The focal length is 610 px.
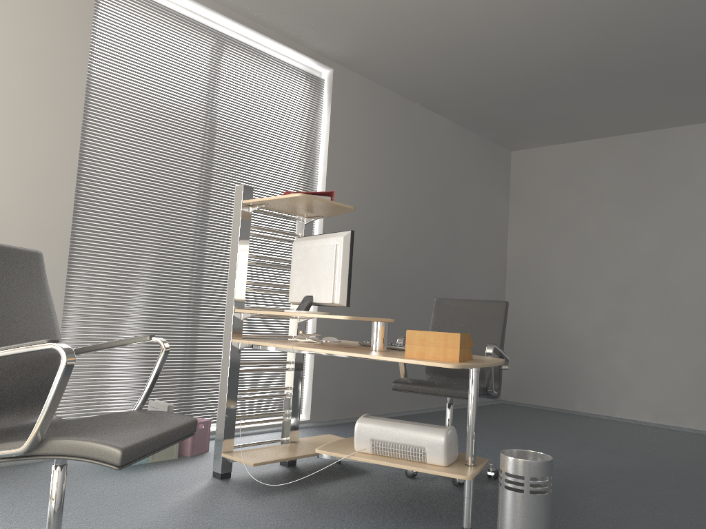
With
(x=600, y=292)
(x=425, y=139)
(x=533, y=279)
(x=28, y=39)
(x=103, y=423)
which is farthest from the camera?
(x=533, y=279)

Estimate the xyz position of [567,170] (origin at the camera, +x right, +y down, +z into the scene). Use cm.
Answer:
(241, -106, 688)

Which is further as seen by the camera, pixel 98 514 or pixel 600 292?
pixel 600 292

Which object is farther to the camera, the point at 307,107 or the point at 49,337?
the point at 307,107

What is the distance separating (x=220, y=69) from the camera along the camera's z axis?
433 centimetres

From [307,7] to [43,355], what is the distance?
3140 millimetres

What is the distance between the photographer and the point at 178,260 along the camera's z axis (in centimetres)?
406

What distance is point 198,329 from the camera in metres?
4.17

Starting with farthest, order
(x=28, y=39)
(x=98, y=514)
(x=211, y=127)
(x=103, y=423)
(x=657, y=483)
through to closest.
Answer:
(x=211, y=127) → (x=657, y=483) → (x=28, y=39) → (x=98, y=514) → (x=103, y=423)

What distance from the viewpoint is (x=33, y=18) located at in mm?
3335

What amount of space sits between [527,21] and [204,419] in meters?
3.42

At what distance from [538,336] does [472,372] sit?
4536mm

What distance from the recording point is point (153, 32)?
155 inches

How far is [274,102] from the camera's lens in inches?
185

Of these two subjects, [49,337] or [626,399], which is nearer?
[49,337]

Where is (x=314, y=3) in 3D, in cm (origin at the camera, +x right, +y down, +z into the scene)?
(-26, -177, 416)

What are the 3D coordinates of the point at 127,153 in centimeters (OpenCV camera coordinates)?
(-140, -69, 380)

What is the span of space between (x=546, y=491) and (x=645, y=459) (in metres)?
2.33

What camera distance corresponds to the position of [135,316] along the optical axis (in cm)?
383

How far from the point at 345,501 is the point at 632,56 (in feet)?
12.7

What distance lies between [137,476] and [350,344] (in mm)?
1311

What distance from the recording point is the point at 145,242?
388 cm

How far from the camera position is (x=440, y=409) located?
615 centimetres
